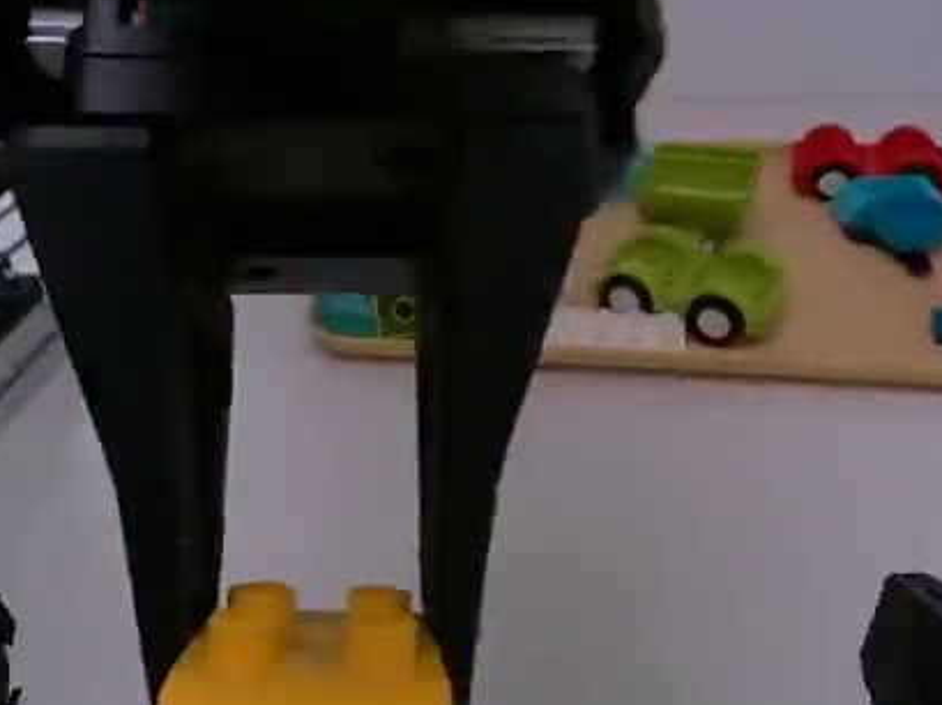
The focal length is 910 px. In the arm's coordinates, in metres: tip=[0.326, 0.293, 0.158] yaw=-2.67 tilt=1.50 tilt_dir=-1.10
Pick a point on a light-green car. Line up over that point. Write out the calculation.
Light-green car: at (692, 284)
Going straight down, the gripper lands at: (449, 693)
Gap right in the picture: about 0.119 m
Gap up in the picture: about 0.345 m
Picture right, in the arm's axes = (cos(yaw), sin(yaw)) = (cos(-2.67), sin(-2.67)) = (-0.891, -0.454)
Picture up, in the arm's axes = (-sin(yaw), cos(yaw)) = (0.454, -0.891)
Move = gap right * picture right + gap up * picture up = 0.119 * (-0.891, -0.454) + 0.345 * (0.454, -0.891) = (0.051, -0.361) m
Target = tip + move = (0.326, 0.293) + (0.051, -0.361) = (0.377, -0.068) m
Distance to move = sqrt(0.051^2 + (-0.361)^2) = 0.365 m
Lined up before moving (within 0.02 m)? 0.365 >= 0.02, so no
